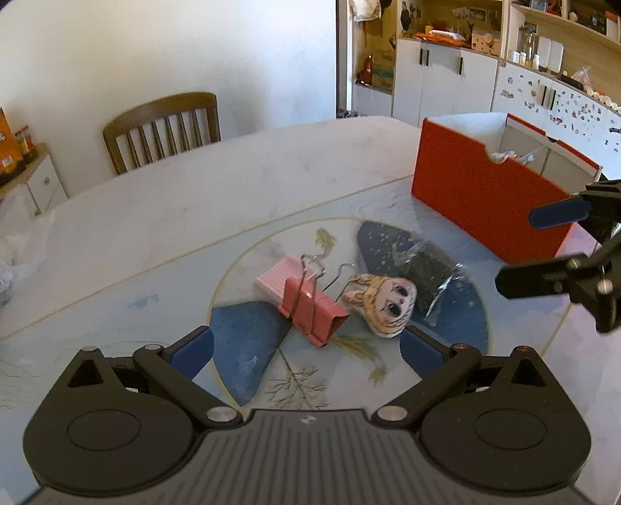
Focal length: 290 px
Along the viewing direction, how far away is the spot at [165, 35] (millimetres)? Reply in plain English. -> The spot at [165, 35] is at a depth of 722 millimetres.
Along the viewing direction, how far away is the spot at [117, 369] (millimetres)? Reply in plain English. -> The spot at [117, 369] is at a depth of 78 millimetres.
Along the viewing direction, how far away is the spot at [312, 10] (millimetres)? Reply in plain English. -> The spot at [312, 10] is at a depth of 909 millimetres.
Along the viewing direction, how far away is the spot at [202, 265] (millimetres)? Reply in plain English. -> The spot at [202, 265] is at a depth of 284 millimetres.
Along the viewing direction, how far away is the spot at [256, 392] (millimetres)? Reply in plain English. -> The spot at [256, 392] is at a depth of 189 millimetres.
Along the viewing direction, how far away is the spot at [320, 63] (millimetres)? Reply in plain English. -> The spot at [320, 63] is at a depth of 1106 millimetres.
